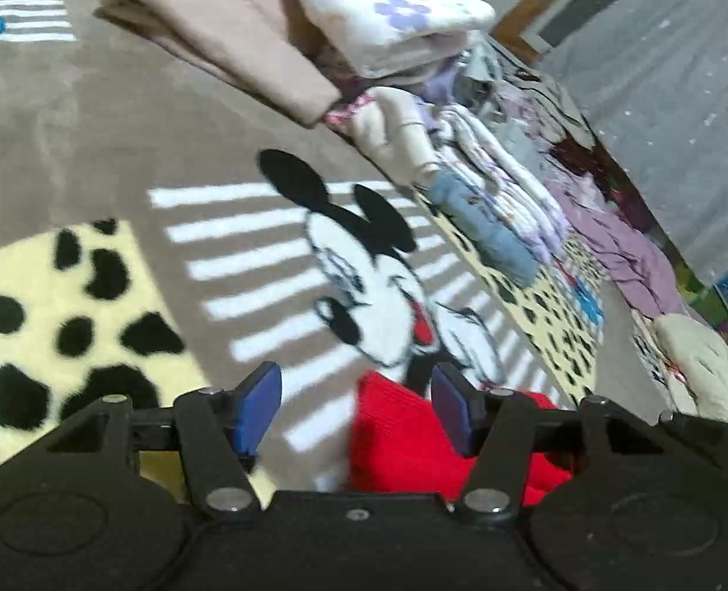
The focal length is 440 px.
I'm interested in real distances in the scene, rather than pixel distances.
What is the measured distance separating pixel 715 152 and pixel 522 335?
1.541 m

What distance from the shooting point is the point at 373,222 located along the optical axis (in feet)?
1.129

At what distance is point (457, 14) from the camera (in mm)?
364

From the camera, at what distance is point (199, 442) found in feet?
0.251

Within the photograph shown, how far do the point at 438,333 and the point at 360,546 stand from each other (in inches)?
10.13

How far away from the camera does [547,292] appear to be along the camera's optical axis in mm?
559

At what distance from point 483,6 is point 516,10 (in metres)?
1.588

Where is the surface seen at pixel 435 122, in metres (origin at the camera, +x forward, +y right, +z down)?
(0.425, 0.075, -0.179)

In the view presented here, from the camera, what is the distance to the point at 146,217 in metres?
0.192

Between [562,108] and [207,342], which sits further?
[562,108]

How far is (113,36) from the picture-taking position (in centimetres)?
25.8

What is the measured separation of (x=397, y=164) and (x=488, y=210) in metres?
0.130

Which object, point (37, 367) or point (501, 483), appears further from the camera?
point (37, 367)

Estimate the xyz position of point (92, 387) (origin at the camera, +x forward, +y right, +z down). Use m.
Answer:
(0.133, -0.097, 0.034)

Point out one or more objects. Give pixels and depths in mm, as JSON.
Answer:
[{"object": "garment", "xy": [391, 438], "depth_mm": 194}, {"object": "beige towel", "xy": [217, 23], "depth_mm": 313}, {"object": "cartoon-mouse blanket", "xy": [35, 128], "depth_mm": 168}, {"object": "grey curtain", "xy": [708, 88], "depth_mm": 1144}]

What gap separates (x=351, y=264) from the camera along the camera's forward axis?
11.09 inches

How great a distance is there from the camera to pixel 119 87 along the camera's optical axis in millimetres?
230

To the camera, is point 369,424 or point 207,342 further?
point 369,424
